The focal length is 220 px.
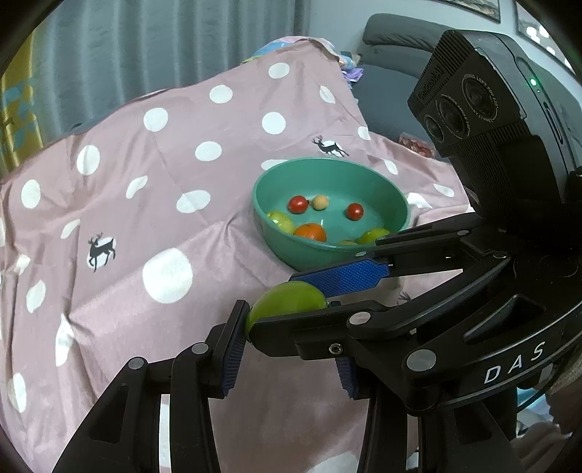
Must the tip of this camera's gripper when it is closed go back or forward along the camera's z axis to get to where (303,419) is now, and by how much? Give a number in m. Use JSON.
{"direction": "forward", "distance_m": 0.024}

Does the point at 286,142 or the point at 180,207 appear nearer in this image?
the point at 180,207

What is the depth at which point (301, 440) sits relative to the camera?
0.459 feet

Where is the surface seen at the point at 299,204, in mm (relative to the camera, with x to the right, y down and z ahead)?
(16, -68, 344)

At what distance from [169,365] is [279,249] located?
0.618ft

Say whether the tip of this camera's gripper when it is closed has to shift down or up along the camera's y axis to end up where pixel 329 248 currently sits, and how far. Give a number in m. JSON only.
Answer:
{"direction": "up", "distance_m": 0.035}

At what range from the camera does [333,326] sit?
7.1 centimetres

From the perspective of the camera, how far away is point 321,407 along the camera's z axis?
16.1cm

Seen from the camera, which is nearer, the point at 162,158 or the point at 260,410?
the point at 260,410

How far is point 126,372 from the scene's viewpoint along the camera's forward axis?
0.056 meters

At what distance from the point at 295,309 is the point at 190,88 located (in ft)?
2.181

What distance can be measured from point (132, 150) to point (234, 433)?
58.2 cm

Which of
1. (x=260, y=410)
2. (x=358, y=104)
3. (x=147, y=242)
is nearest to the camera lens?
(x=260, y=410)

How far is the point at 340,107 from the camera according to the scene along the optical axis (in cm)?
57.8

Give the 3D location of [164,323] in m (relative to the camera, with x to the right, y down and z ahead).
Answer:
(-0.144, 0.087, 0.220)

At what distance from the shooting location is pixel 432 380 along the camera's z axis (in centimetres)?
3.2

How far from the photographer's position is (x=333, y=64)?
1.753 feet

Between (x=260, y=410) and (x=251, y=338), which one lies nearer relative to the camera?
(x=251, y=338)

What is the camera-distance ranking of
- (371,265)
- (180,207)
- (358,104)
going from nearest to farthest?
(371,265), (180,207), (358,104)

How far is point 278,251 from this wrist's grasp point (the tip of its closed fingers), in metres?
0.130

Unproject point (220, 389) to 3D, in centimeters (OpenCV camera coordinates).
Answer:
(-2.3, 4.8, 6.2)

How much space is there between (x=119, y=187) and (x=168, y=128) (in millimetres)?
192

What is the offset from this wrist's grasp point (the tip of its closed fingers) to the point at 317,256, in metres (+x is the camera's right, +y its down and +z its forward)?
(0.028, -0.027, 0.090)

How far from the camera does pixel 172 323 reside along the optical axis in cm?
22.1

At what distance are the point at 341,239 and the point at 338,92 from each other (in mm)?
544

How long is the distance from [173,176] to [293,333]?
0.477 metres

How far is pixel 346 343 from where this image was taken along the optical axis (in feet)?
0.210
